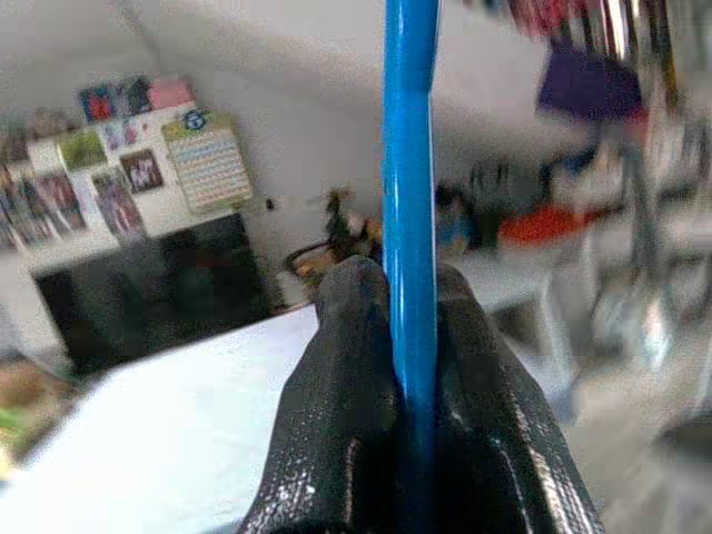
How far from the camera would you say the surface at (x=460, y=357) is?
6.4cm.
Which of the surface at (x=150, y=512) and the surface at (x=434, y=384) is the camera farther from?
The surface at (x=150, y=512).
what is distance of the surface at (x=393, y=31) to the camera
7.1cm.
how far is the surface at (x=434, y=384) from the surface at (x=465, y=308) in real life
1.4cm.
